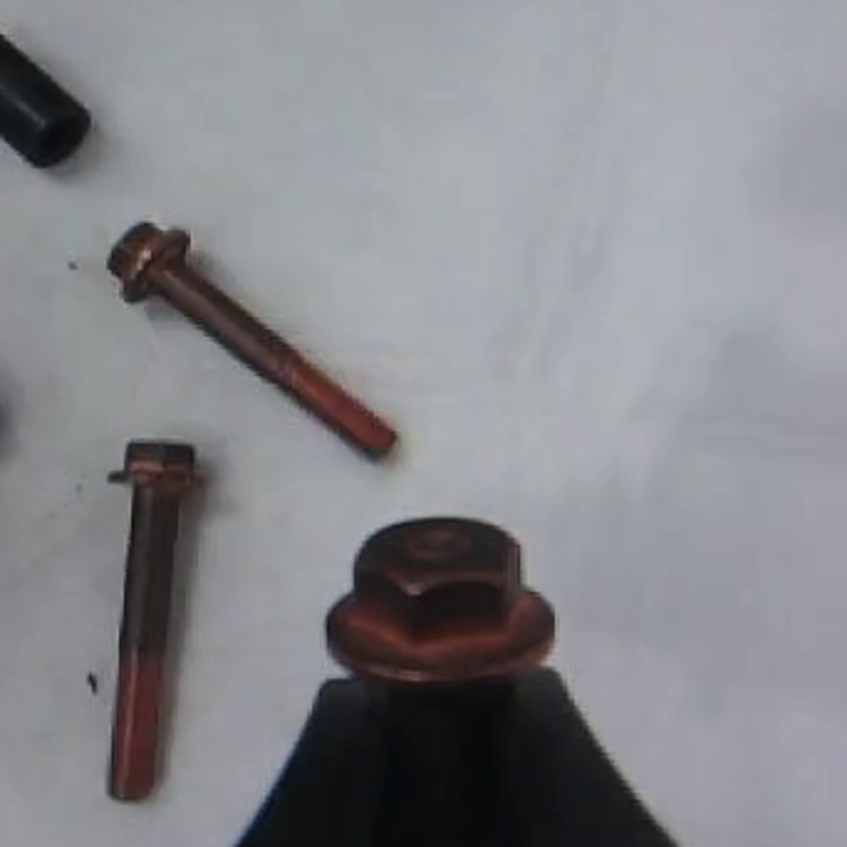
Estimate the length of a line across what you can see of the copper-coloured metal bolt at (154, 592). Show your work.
Actual size ≈ 7.0 cm
Edges: (154, 442), (154, 786)
Size in pixels = 786 − 442 = 344 px
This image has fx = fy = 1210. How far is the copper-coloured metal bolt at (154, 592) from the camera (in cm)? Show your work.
Distance = focal length × actual size / size in pixels = 1210 × 7.0 / 344 = 24.6 cm
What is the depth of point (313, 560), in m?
0.255
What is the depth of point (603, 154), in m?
0.269
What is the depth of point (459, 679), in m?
0.093
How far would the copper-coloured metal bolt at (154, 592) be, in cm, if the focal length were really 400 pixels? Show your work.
Distance = focal length × actual size / size in pixels = 400 × 7.0 / 344 = 8.1 cm
